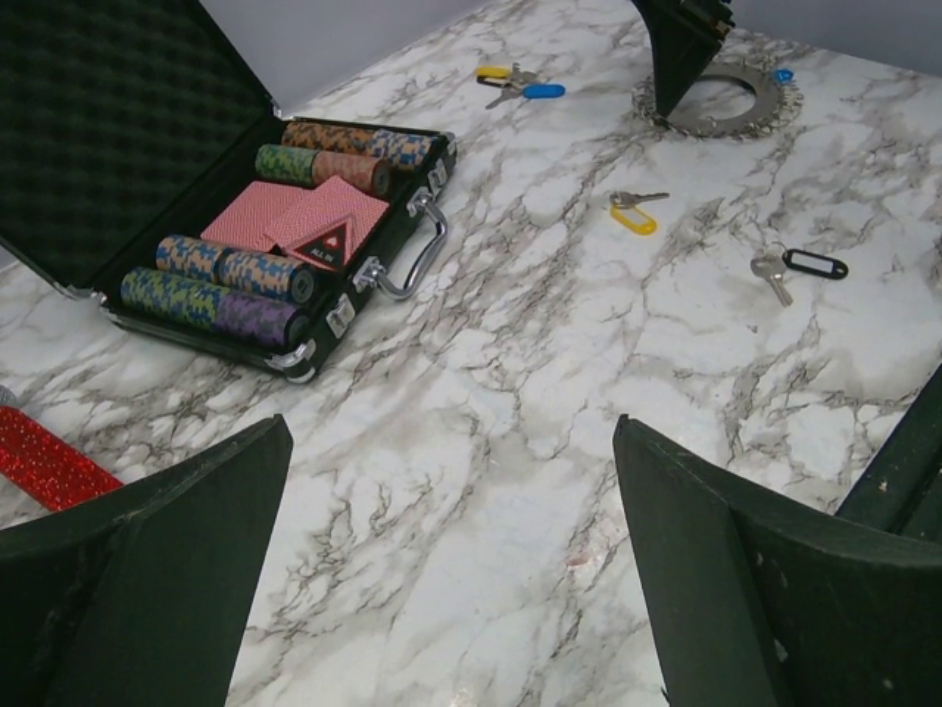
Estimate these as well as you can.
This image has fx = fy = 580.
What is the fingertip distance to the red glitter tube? 14.2 in
